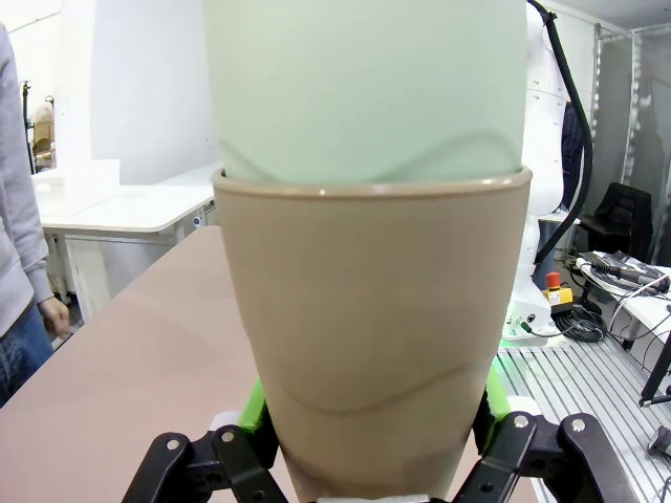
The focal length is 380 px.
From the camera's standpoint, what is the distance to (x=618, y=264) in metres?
0.930

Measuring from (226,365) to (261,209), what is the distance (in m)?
0.434

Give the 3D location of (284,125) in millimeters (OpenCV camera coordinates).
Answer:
(-9, -23, 63)

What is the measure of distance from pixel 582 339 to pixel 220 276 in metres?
0.852

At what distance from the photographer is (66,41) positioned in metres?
1.322

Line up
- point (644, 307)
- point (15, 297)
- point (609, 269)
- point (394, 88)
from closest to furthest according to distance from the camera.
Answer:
1. point (394, 88)
2. point (15, 297)
3. point (644, 307)
4. point (609, 269)

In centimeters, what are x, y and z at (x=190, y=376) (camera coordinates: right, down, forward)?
(-18.0, 14.6, 42.8)

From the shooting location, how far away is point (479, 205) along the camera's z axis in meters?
0.064

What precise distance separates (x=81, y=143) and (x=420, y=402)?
205.4 cm

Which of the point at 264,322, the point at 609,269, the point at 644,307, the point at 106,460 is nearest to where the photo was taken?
the point at 264,322

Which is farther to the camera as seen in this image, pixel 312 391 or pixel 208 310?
pixel 208 310

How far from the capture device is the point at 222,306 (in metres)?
0.597

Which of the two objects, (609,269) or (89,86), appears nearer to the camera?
(609,269)

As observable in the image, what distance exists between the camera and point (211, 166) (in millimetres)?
2936

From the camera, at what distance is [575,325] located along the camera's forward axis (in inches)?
32.57

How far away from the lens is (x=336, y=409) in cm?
8.4

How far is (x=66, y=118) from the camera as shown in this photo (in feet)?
4.908

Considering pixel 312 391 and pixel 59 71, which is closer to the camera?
pixel 312 391

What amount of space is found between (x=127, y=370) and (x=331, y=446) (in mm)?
435

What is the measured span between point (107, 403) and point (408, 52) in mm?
459

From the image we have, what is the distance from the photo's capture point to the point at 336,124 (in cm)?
6.1

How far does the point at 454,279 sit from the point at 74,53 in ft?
6.883

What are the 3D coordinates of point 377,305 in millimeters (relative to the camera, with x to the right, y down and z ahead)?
(8, 9, 70)
